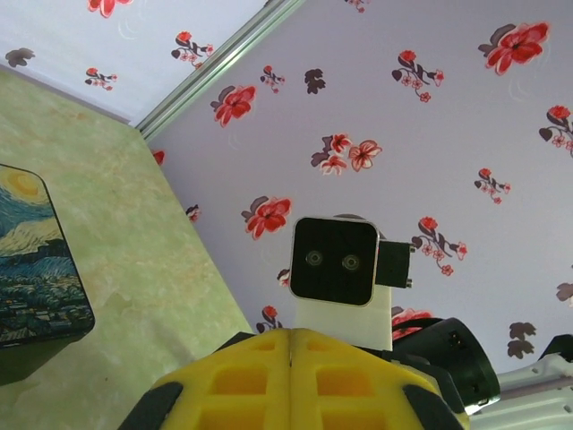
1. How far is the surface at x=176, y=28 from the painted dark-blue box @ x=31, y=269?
58.5 centimetres
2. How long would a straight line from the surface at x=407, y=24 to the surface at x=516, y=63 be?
22.0 centimetres
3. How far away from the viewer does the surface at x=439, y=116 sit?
68.9 centimetres
